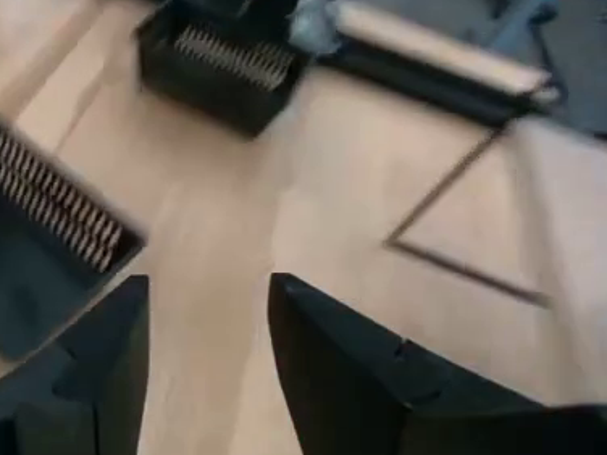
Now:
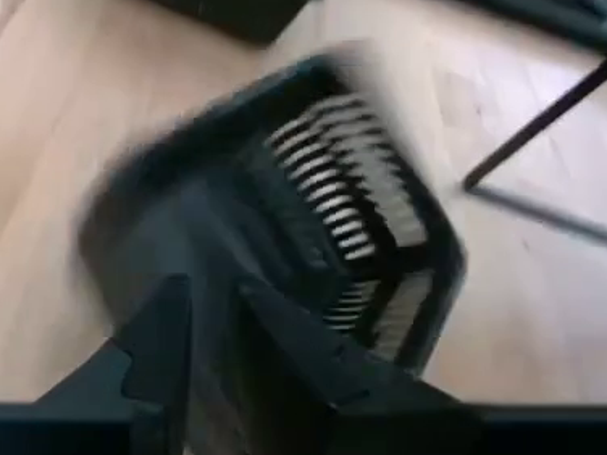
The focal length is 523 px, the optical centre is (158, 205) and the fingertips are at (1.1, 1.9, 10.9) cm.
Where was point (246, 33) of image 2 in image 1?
[243, 126]
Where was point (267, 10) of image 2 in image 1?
[256, 113]
